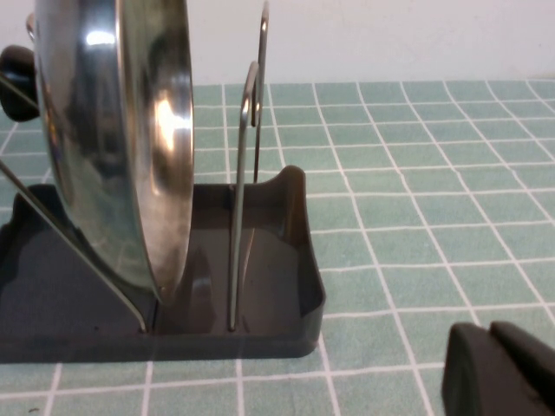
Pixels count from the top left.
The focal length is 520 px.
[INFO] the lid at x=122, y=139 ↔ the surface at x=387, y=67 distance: 0.509 m
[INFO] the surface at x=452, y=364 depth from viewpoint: 0.113 m
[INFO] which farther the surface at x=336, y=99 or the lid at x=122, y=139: the surface at x=336, y=99
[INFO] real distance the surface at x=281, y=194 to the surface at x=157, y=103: 0.116 m
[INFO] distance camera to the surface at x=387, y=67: 0.628 m
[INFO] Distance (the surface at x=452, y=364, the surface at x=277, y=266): 0.268 m
